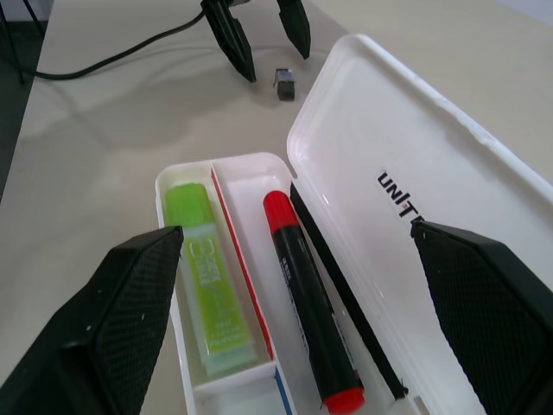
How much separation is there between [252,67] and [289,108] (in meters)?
0.052

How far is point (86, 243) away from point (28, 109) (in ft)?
0.579

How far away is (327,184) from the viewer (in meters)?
0.199

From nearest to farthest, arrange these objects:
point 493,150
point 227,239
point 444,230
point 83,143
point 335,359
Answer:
point 444,230 → point 493,150 → point 335,359 → point 227,239 → point 83,143

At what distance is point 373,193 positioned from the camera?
0.166 metres

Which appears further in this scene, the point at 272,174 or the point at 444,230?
the point at 272,174

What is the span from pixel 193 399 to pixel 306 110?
16.8 cm

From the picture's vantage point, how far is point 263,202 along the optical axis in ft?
0.741

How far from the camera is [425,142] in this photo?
0.140 metres

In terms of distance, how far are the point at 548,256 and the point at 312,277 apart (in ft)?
0.343

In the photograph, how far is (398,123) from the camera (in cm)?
15.3

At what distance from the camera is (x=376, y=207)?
16.5 centimetres

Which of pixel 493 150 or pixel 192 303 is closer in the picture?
pixel 493 150

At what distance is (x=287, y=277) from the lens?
18.6 cm

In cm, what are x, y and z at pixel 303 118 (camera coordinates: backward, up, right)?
(-21.6, 5.7, 2.1)

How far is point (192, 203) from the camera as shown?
21.0 centimetres

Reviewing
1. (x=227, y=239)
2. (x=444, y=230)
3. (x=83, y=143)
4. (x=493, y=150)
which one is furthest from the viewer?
(x=83, y=143)

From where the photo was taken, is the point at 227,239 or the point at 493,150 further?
the point at 227,239

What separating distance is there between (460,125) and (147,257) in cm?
11.7

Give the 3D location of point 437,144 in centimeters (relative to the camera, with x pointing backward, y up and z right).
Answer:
(-13.5, 2.5, 6.7)

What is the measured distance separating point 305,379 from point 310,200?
98mm

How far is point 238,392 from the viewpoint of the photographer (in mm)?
155

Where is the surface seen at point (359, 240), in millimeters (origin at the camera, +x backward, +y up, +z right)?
(-176, -17, 46)
